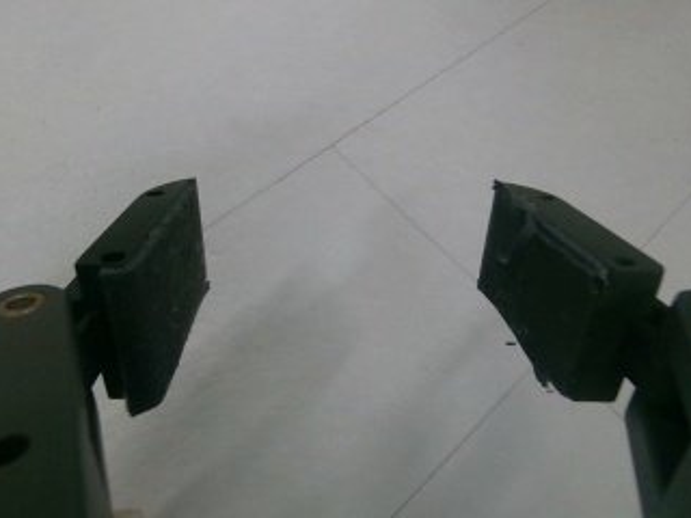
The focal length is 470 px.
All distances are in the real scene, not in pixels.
distance between the spot at pixel [469, 115] and the spot at pixel [517, 96]: 2.2 centimeters
camera range to the spot at pixel [119, 158]: 14.8 centimeters
camera range to the spot at pixel [517, 96]: 17.8 centimeters
the spot at pixel [469, 115] distance from viewpoint: 17.1 centimeters
the spot at pixel [61, 52] distance from viewpoint: 16.5 centimeters
